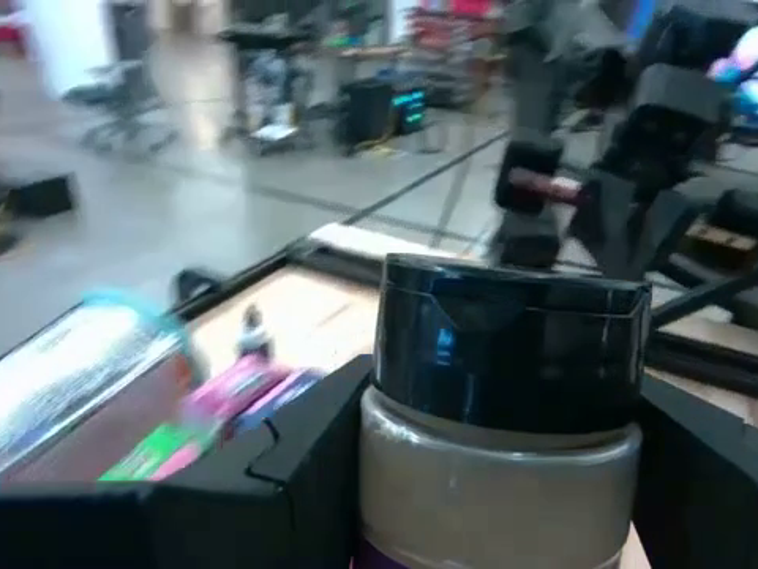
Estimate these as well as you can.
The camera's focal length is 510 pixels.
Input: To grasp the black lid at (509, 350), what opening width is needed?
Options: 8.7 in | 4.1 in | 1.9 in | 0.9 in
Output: 0.9 in
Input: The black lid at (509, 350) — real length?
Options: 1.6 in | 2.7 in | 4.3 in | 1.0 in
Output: 1.6 in
